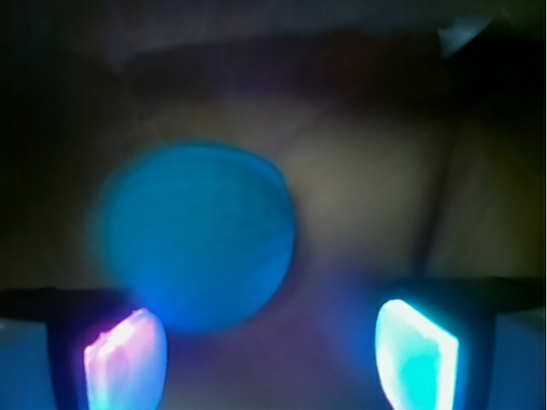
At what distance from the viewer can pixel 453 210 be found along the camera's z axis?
2.80 inches

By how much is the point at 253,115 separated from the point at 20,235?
0.070 m

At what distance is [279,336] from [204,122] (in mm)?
58

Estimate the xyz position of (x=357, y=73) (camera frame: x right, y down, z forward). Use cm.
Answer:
(2.6, -3.7, 7.4)

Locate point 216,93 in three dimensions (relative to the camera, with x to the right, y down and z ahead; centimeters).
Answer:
(-1.1, -3.1, 7.4)

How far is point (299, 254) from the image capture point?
7.0 centimetres

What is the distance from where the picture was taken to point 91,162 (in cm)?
7.4

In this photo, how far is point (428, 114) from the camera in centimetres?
7.4

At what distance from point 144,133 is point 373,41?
0.067 m

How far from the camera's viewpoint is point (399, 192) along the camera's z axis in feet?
0.235

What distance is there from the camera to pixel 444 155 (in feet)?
0.238

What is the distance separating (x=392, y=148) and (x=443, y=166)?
14 millimetres

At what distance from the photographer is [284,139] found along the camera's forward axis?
0.074 meters

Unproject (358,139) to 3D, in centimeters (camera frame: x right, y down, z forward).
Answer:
(2.6, -1.8, 7.3)

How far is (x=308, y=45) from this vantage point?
0.238 ft

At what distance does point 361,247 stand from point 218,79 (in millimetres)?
57

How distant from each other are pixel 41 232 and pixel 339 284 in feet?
0.256

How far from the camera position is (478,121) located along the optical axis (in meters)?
0.073
